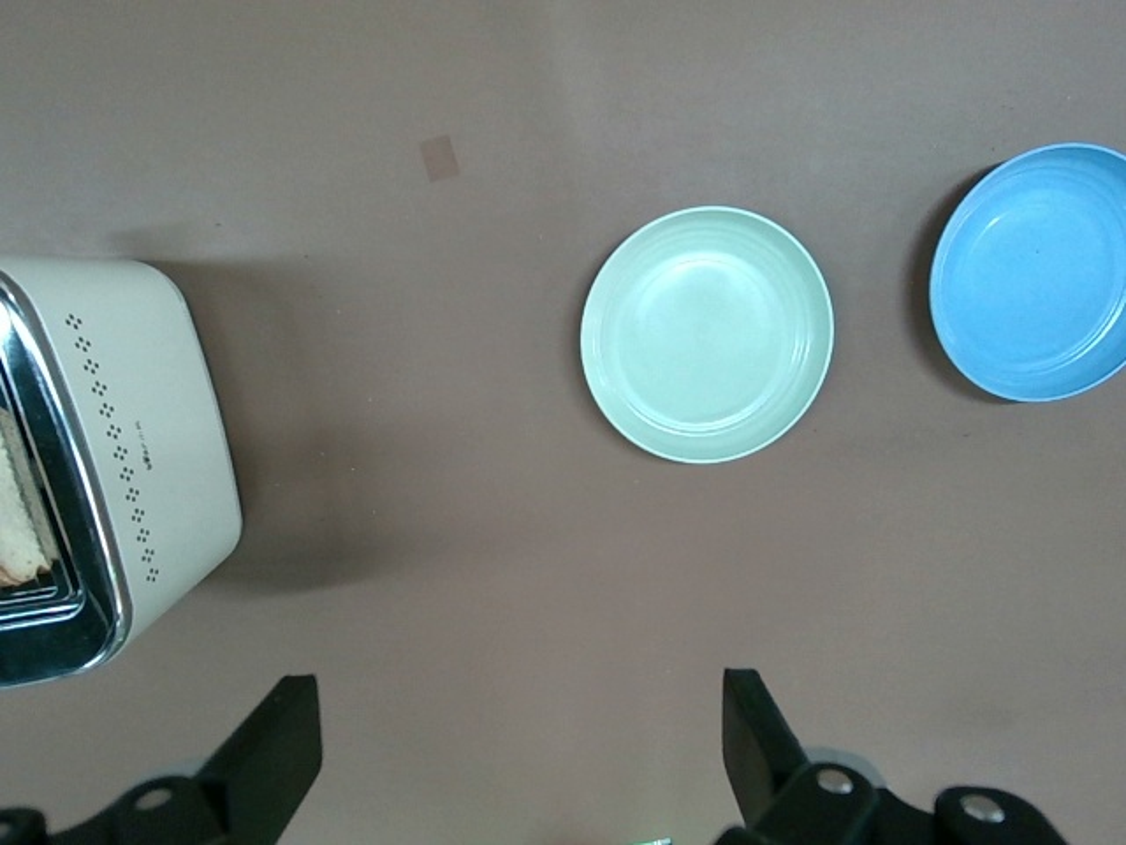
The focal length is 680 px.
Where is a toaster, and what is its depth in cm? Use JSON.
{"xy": [118, 500], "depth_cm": 40.0}
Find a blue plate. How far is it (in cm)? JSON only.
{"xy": [1030, 259], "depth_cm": 54.8}
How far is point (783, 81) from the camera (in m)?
0.516
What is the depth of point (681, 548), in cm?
59.5
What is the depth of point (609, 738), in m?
0.636
